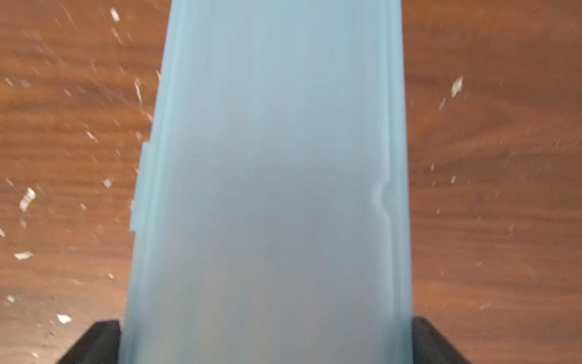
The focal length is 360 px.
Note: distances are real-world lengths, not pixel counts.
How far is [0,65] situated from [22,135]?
0.050 metres

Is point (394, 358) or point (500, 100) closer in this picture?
point (394, 358)

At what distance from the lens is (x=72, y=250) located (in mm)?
212

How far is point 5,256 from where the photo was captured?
0.208 metres

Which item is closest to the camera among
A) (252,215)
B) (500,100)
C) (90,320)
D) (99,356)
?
(99,356)

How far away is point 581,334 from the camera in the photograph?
242 mm

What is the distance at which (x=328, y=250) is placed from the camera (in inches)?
4.17

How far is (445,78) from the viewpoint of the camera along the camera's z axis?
0.785ft

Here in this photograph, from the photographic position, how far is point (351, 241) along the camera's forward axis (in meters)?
0.106

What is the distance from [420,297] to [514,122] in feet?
0.390

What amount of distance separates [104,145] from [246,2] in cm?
15.2

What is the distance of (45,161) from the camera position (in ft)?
0.699

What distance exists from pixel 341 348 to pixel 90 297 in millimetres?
176

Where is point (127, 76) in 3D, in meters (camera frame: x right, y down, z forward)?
(-0.110, -0.066, 0.221)

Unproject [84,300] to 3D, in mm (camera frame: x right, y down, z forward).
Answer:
(-126, 67, 211)

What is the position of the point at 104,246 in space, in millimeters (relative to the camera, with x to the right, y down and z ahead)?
(-116, 37, 213)

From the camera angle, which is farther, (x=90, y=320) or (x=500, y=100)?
(x=500, y=100)

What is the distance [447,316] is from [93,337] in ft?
0.663

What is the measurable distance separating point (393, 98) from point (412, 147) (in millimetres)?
122

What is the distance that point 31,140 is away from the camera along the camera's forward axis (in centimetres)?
21.3

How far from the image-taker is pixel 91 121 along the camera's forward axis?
217 millimetres

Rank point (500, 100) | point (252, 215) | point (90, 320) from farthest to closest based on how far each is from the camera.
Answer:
point (500, 100), point (90, 320), point (252, 215)

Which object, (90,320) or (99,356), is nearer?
(99,356)
